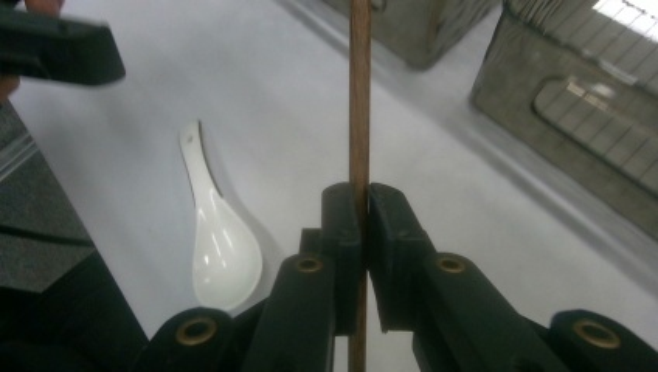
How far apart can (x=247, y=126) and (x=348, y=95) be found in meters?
0.073

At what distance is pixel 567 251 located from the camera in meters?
0.181

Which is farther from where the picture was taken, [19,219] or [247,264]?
[19,219]

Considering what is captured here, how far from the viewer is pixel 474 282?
0.063m

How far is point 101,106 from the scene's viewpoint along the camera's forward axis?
257 millimetres

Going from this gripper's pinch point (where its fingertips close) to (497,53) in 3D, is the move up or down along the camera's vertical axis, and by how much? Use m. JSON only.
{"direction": "up", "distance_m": 0.072}

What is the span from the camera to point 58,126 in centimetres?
25.7

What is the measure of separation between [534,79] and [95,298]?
376 millimetres

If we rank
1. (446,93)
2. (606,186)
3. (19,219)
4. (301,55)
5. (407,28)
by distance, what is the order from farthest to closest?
1. (19,219)
2. (301,55)
3. (446,93)
4. (407,28)
5. (606,186)

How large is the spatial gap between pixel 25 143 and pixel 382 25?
131.5cm

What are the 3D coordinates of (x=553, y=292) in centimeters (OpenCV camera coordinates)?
(11.8, 5.6, 17.6)

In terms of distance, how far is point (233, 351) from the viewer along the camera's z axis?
5.4 cm

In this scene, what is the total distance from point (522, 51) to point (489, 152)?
0.219ft

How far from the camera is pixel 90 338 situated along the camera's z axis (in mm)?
282

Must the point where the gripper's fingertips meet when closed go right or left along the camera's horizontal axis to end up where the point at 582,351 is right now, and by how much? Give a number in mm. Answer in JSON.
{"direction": "right", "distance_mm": 29}

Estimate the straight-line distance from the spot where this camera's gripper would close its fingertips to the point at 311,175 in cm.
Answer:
10.6

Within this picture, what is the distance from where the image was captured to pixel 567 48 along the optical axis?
0.438 ft

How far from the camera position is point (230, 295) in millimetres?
188

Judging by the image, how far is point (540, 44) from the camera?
14.0 cm

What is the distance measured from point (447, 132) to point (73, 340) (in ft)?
1.139

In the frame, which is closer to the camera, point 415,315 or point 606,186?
point 415,315

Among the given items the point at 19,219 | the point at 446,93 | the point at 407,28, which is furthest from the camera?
the point at 19,219

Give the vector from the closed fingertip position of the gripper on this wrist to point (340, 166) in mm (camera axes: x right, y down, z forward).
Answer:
(-1, -19, 103)

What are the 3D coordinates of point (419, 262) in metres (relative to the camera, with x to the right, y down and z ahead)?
(0.019, 0.016, 0.071)

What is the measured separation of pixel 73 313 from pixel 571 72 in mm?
409

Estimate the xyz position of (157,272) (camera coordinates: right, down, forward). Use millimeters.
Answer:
(-108, 54, 211)

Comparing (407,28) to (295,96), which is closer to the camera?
(407,28)
